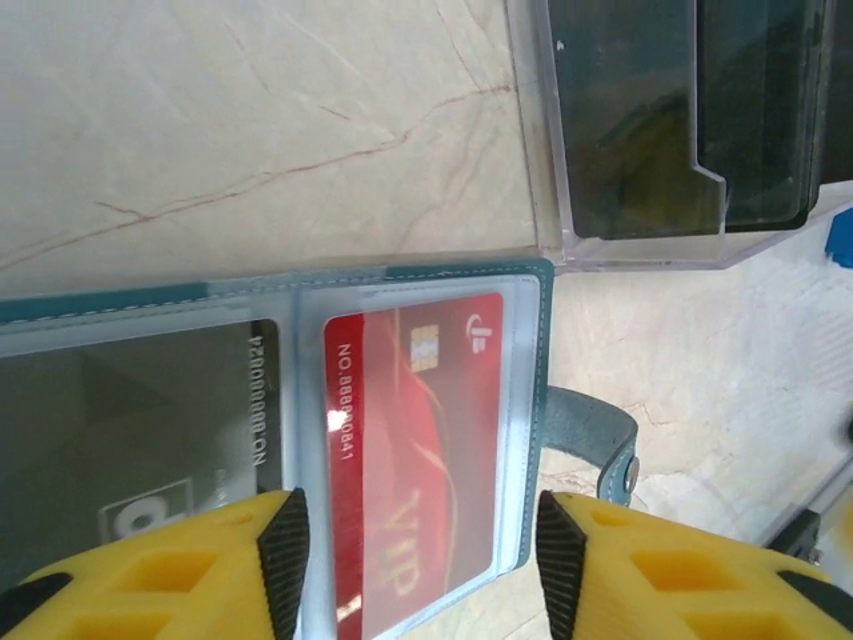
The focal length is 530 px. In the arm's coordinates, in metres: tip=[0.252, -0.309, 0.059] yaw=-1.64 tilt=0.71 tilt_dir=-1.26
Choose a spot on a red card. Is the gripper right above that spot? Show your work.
Red card: at (427, 455)
Going straight down, the gripper lands at: (335, 458)
Gap right in the image ≈ 0.027 m
Gap up in the image ≈ -0.007 m
Image right, in the arm's axes = (cos(yaw), sin(yaw)) = (cos(-1.64), sin(-1.64)) = (-0.069, -0.998)
Image up, in the arm's axes = (-sin(yaw), cos(yaw)) = (0.998, -0.069)
Move = gap right * image right + gap up * image up = 0.027 * (-0.069, -0.998) + (-0.007) * (0.998, -0.069) = (-0.009, -0.026) m
New position = tip + move = (0.252, -0.309) + (-0.009, -0.026) = (0.243, -0.335) m
Length of the move = sqrt((-0.009)^2 + (-0.026)^2) = 0.028 m
Lined up (within 0.02 m)? 0.028 >= 0.02, so no
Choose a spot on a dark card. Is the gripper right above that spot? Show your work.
Dark card: at (135, 427)
Going straight down, the gripper lands at: (335, 458)
Gap right in the image ≈ -0.038 m
Gap up in the image ≈ 0.017 m
Image right, in the arm's axes = (cos(yaw), sin(yaw)) = (cos(-1.64), sin(-1.64)) = (-0.069, -0.998)
Image up, in the arm's axes = (-sin(yaw), cos(yaw)) = (0.998, -0.069)
Move = gap right * image right + gap up * image up = -0.038 * (-0.069, -0.998) + 0.017 * (0.998, -0.069) = (0.020, 0.037) m
New position = tip + move = (0.252, -0.309) + (0.020, 0.037) = (0.272, -0.272) m
Length of the move = sqrt(0.020^2 + 0.037^2) = 0.042 m
Lined up (within 0.02 m)? 0.042 >= 0.02, so no
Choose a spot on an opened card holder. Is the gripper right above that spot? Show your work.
Opened card holder: at (543, 387)
Going straight down, the gripper lands at: (335, 458)
Gap right in the image ≈ 0.072 m
Gap up in the image ≈ 0.001 m
Image right, in the arm's axes = (cos(yaw), sin(yaw)) = (cos(-1.64), sin(-1.64)) = (-0.069, -0.998)
Image up, in the arm's axes = (-sin(yaw), cos(yaw)) = (0.998, -0.069)
Move = gap right * image right + gap up * image up = 0.072 * (-0.069, -0.998) + 0.001 * (0.998, -0.069) = (-0.004, -0.072) m
New position = tip + move = (0.252, -0.309) + (-0.004, -0.072) = (0.248, -0.381) m
Length of the move = sqrt((-0.004)^2 + (-0.072)^2) = 0.072 m
Lined up (within 0.02 m)? 0.072 >= 0.02, so no
